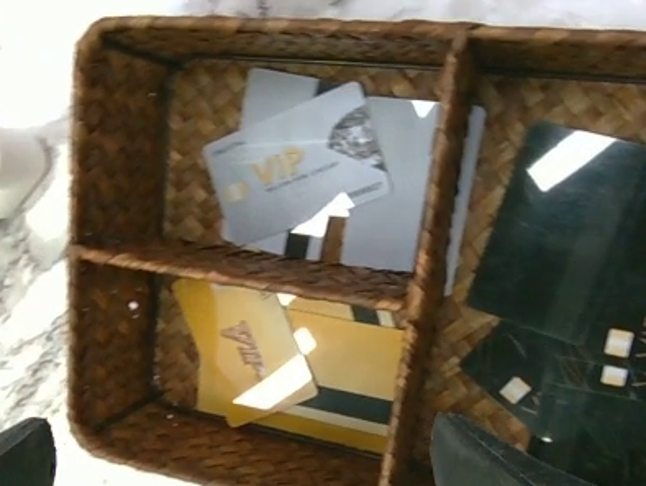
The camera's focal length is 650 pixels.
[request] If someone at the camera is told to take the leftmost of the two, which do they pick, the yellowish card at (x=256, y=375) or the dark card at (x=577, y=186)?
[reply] the yellowish card
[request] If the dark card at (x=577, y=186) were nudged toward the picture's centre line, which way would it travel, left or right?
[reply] left
